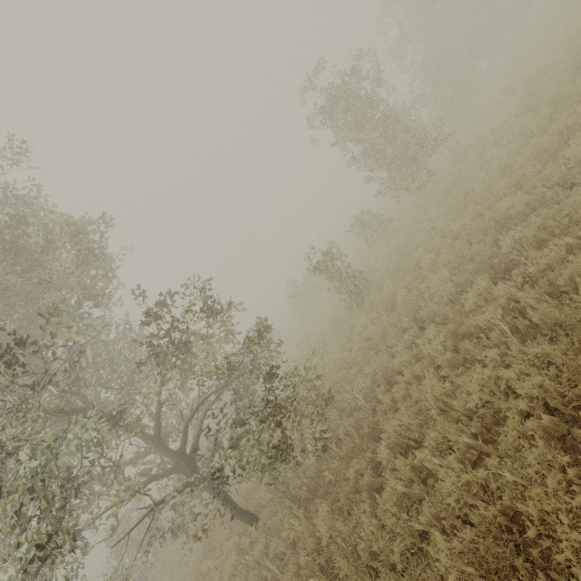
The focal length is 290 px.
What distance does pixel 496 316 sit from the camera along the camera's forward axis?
523 cm

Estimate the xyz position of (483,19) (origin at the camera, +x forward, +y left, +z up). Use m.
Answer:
(16.97, -11.27, 15.83)

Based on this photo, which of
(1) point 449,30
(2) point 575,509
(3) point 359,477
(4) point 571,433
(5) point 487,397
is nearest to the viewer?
(2) point 575,509

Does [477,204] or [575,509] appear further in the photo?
[477,204]

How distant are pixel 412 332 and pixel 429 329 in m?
0.68

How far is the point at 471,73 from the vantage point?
16516 mm

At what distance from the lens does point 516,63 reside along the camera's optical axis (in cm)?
1406

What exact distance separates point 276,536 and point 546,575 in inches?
217

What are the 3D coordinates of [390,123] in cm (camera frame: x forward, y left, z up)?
(1161, -401, 669)

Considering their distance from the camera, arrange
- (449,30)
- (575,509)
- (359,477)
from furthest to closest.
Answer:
(449,30) → (359,477) → (575,509)

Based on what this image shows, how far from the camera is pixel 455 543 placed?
3141mm

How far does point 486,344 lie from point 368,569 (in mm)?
3951

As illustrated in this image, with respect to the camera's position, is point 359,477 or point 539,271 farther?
point 359,477

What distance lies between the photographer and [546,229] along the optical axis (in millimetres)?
5078

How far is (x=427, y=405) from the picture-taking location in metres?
4.82

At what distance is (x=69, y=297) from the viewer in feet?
29.9

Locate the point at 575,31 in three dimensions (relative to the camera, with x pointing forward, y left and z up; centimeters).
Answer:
(941, -922, 840)

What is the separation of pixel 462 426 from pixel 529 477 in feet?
3.38

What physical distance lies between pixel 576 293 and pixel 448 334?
2.10m

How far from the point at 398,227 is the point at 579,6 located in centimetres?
1007

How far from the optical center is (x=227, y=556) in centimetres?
848

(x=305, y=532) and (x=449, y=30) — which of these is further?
(x=449, y=30)

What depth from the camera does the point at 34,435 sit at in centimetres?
345
